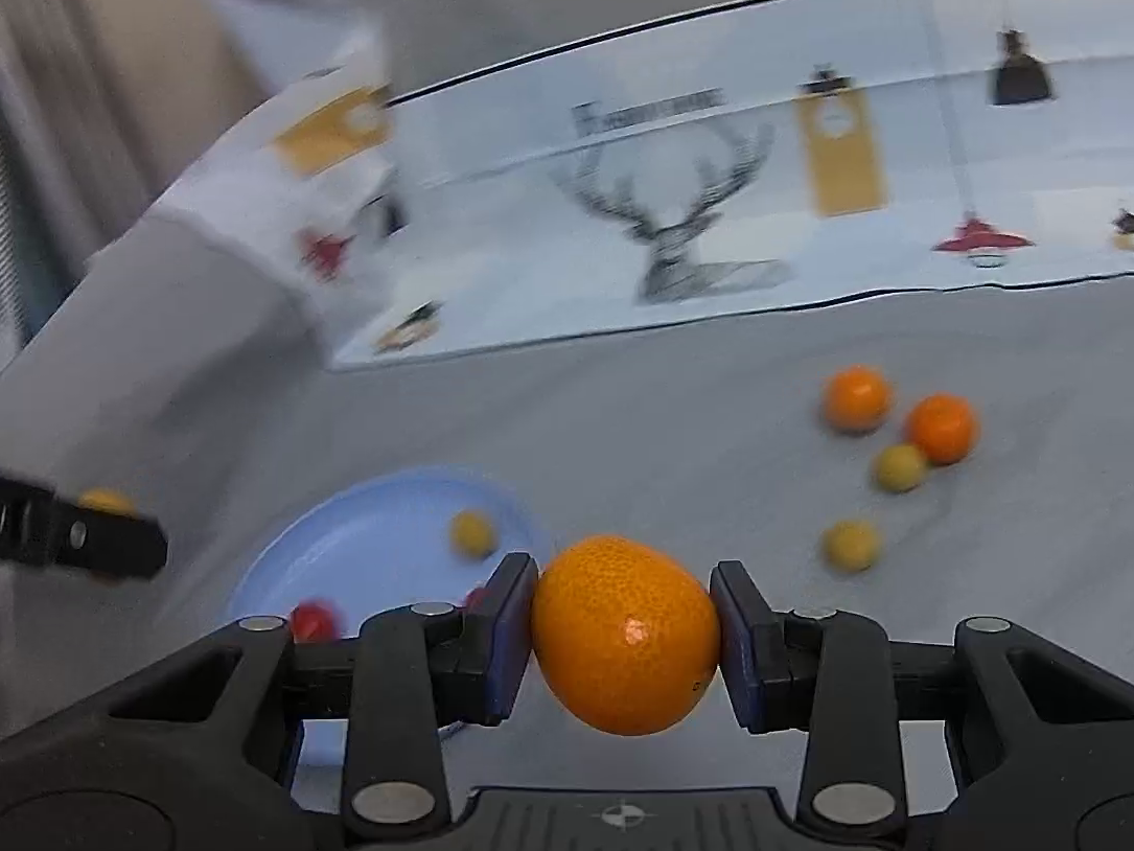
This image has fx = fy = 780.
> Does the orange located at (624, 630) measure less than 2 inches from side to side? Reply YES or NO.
YES
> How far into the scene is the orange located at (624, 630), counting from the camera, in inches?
5
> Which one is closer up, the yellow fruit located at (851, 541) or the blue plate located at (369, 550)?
yellow fruit
